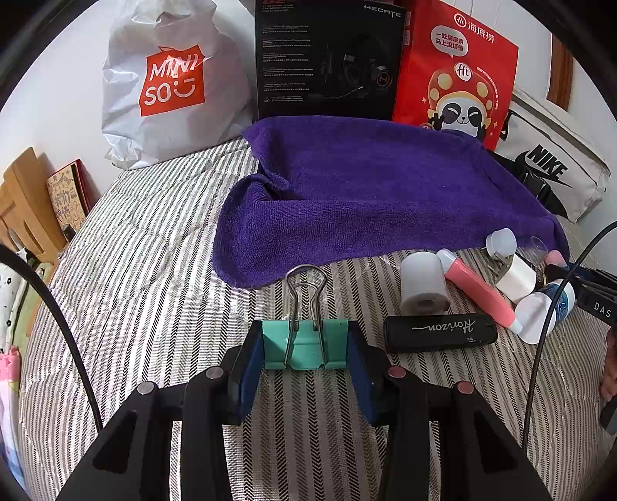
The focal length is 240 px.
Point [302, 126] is 29 mm above the bed.
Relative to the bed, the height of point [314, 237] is 21 mm.
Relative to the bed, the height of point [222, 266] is 19 mm.
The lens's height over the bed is 120 mm.
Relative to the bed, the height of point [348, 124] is 32 mm.
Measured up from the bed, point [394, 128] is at 32 mm.
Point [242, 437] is 0 mm above the bed.
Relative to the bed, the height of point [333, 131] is 23 mm.
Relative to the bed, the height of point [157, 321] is 0 mm.
